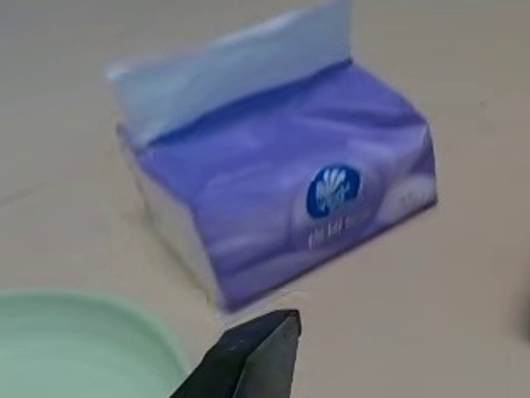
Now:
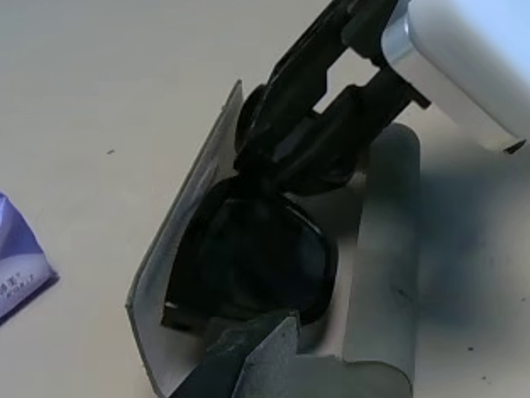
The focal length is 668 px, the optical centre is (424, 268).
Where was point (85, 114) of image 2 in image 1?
[461, 66]
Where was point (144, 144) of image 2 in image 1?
[513, 103]
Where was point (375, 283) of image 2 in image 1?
out of view
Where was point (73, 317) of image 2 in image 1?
[451, 238]
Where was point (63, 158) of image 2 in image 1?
[442, 101]
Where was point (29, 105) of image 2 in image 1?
[413, 51]
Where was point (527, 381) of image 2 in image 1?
out of view
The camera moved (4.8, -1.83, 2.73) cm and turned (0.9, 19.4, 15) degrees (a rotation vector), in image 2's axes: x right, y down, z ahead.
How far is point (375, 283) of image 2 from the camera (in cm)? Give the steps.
Same point in image 1: out of view, so can't triangulate
Depth ≈ 22.5 cm
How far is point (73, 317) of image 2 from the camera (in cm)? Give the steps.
Same point in image 1: (451, 238)
Lens distortion: small
Without the rotation = (451, 238) rotated by (-0.9, -19.4, -15) degrees = (214, 272)
Shift in x = 214 - 73 = 141 px
Pixels from centre = 214 - 424 = -210 px
Depth = (focal length × move right - pixels from centre × move ahead) / shift = (668 × 4.8 - (-210) × 2.73) / 141 = (3206.4 - (-573.3)) / 141 = 3779.7 / 141 = 26.8 cm
